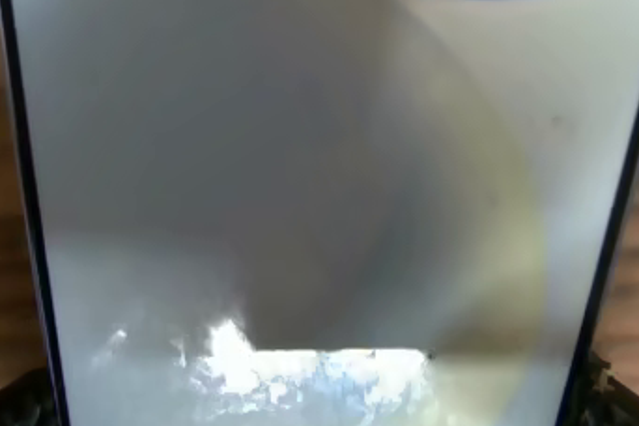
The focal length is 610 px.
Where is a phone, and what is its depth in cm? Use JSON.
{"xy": [337, 38], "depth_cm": 7.0}
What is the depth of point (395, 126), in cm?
7.4
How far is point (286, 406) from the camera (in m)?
0.088
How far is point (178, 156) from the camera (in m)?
0.076
